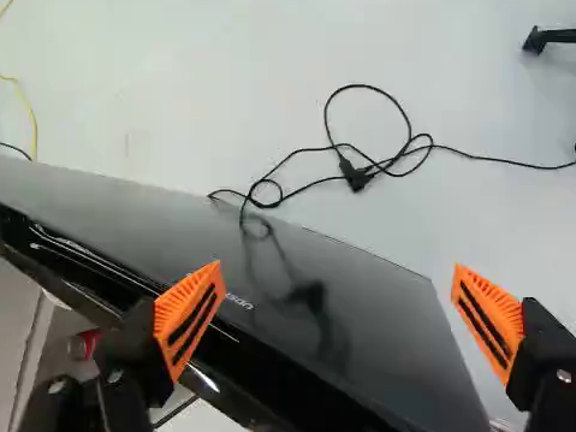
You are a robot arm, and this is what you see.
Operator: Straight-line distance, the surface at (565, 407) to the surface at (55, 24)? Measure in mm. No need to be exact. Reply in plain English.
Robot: Roughly 2373 mm.
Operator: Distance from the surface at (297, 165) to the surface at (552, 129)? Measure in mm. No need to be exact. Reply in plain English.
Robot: It comes to 825 mm.
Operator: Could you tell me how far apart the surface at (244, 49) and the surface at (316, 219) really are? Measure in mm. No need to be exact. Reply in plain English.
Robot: That's roughly 765 mm.
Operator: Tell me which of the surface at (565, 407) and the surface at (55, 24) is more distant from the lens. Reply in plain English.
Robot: The surface at (55, 24) is farther.
